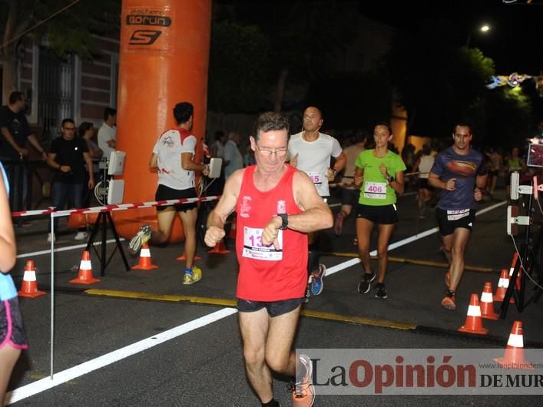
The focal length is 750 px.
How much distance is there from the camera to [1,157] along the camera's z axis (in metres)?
13.8

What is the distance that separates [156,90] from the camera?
41.9ft

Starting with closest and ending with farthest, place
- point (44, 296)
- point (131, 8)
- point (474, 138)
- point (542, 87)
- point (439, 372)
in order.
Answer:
1. point (439, 372)
2. point (44, 296)
3. point (131, 8)
4. point (542, 87)
5. point (474, 138)

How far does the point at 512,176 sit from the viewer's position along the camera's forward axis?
7931 millimetres

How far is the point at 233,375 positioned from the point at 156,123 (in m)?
7.58

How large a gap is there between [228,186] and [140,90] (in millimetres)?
8370

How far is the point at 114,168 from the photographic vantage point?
10887mm

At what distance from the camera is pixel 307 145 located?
9.03 meters

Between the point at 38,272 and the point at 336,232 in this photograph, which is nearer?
the point at 38,272

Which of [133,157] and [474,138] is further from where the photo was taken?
[474,138]

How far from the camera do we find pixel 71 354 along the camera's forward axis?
6.31 metres

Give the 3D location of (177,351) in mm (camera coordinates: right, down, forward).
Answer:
(-815, 1276, 6483)

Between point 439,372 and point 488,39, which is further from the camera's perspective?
point 488,39

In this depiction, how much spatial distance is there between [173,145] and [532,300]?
187 inches

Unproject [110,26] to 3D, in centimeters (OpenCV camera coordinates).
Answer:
(-387, -425, 1806)

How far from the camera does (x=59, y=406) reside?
5.08m

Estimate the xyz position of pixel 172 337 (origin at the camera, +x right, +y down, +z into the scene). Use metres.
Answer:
(-0.91, 1.23, 6.90)

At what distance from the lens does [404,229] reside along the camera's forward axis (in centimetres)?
1648

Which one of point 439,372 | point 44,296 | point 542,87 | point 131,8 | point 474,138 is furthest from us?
point 474,138

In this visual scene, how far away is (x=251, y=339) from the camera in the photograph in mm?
4674

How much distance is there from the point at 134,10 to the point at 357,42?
125ft

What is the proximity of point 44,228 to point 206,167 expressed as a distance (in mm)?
4979

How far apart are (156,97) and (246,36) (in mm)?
17806
